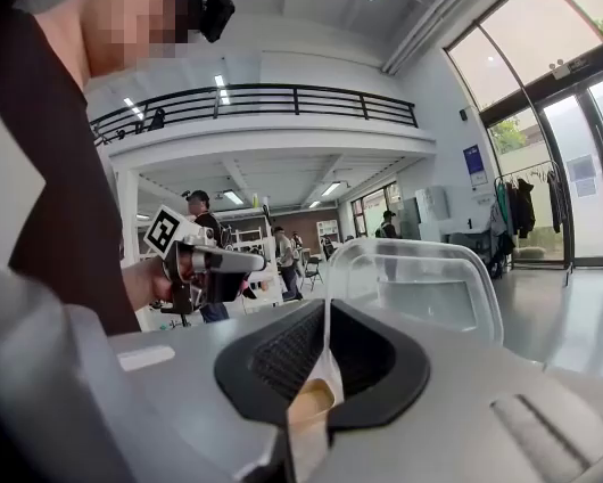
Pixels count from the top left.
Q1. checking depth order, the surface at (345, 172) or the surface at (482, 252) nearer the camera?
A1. the surface at (482, 252)

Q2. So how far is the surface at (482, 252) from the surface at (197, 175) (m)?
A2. 5.24 m

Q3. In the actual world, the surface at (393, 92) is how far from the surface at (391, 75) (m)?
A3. 0.68 m

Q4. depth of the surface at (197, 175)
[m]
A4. 3.18 m

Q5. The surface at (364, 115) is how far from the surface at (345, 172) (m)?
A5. 1.66 m

